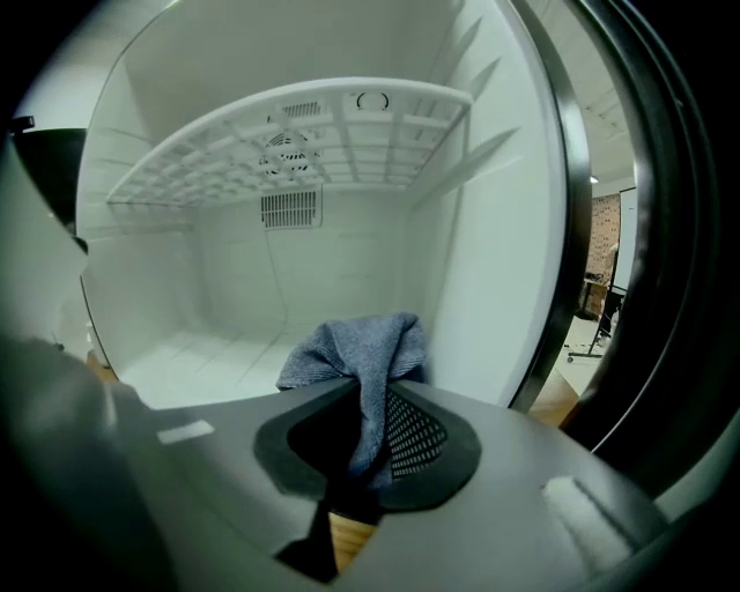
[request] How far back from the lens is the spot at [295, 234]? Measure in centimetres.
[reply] Approximately 23.9 cm.
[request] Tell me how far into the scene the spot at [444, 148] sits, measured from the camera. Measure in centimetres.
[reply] It's 9.5 cm away.
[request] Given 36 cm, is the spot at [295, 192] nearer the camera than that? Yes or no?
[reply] yes
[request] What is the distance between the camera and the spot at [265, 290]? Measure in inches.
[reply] Around 10.2 in.
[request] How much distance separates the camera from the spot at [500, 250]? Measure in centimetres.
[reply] About 6.1 cm from the camera.
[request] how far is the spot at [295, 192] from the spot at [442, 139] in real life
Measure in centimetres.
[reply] About 21.1 cm.
